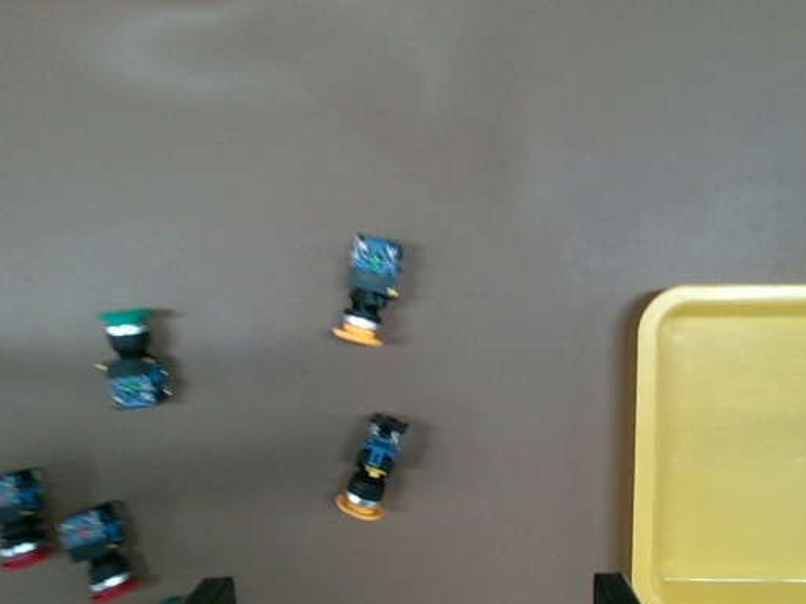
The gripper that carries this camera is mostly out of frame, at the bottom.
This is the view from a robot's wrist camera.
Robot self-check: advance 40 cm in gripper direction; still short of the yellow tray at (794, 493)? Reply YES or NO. NO
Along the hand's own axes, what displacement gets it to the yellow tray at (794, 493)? 28.5 cm to the right, 8.1 cm down and 30.8 cm forward
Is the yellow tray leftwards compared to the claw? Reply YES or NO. NO
